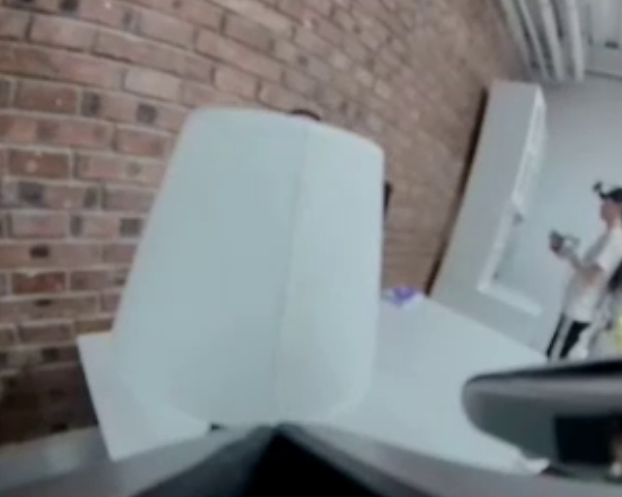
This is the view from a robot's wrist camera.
Estimate how far from the lens pixel (479, 102) is.
Answer: about 1619 mm
Estimate how far from the lens pixel (27, 402) is.
Answer: about 491 mm
Estimate how far from the lens pixel (533, 280) is.
Answer: about 2184 mm
Estimate how far from the lens pixel (112, 100) is.
Answer: about 483 mm
Estimate how far from the lens pixel (417, 201) is.
Answer: about 1420 mm
Estimate how far from the lens pixel (229, 63) is.
Answer: about 620 mm
depth of pixel (131, 177)
Answer: about 554 mm
